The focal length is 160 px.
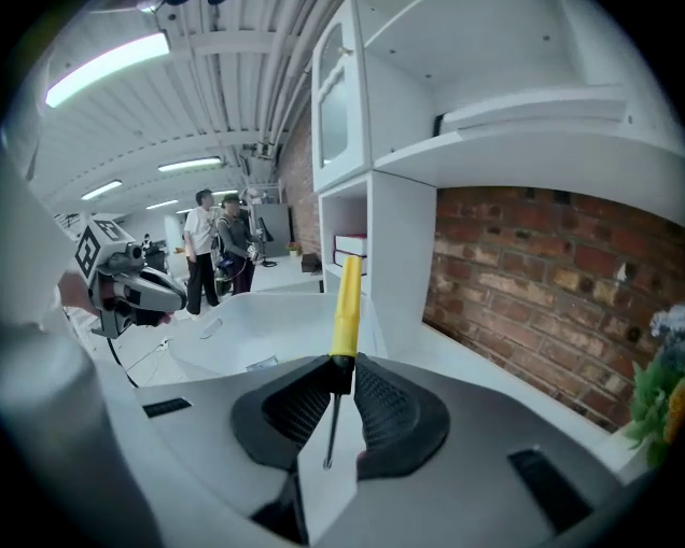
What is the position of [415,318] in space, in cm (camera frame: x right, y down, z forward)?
(22.8, 13.9, 47.6)

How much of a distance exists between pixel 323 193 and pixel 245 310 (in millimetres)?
424

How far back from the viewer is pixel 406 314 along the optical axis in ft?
1.46

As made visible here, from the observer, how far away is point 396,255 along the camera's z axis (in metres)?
0.36

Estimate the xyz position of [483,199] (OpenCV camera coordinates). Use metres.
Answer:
(0.377, -0.201, 0.334)

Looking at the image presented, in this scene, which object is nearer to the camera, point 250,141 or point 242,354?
point 242,354

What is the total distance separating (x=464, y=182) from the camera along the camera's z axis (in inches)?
11.67

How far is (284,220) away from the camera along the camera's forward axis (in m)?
2.36

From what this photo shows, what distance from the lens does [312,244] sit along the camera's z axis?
5.589 feet

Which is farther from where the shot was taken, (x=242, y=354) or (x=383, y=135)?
(x=242, y=354)

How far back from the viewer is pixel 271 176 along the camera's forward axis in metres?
3.35

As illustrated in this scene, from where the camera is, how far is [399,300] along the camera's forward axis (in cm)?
40.9

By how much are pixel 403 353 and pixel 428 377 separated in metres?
0.50

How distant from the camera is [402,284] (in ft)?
1.31

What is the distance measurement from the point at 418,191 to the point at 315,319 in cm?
41.5

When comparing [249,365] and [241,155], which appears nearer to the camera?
[249,365]

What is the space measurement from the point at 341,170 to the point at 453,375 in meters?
0.63

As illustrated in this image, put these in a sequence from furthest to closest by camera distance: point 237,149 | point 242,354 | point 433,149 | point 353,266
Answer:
1. point 237,149
2. point 242,354
3. point 433,149
4. point 353,266

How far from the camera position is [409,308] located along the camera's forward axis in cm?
44.4

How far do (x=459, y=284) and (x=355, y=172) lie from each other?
440 millimetres

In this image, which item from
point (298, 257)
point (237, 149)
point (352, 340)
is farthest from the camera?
point (237, 149)

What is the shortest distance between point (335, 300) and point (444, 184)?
0.40 meters

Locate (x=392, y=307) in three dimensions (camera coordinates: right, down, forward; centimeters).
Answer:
(12.9, 8.6, 40.3)
